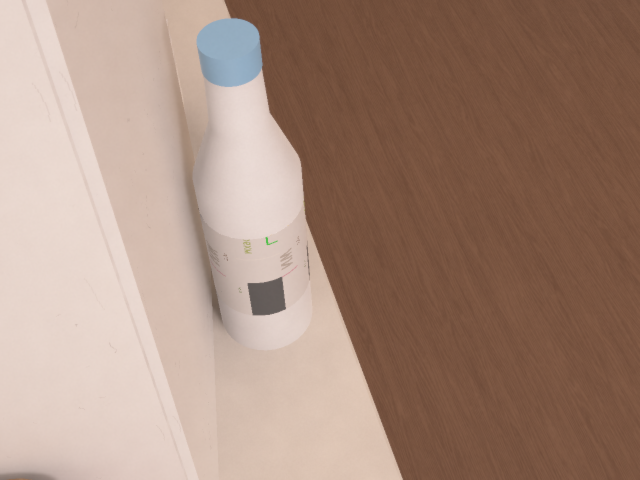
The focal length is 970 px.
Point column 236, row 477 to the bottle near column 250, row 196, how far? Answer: 17.3 centimeters
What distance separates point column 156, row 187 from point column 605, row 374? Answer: 115.9 centimeters
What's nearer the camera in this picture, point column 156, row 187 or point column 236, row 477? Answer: point column 156, row 187
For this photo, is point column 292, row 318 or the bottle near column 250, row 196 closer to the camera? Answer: the bottle near column 250, row 196
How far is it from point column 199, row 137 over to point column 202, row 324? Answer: 21.9 centimeters
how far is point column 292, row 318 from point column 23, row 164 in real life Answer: 33.6 centimeters
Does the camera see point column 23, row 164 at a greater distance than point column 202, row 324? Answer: no
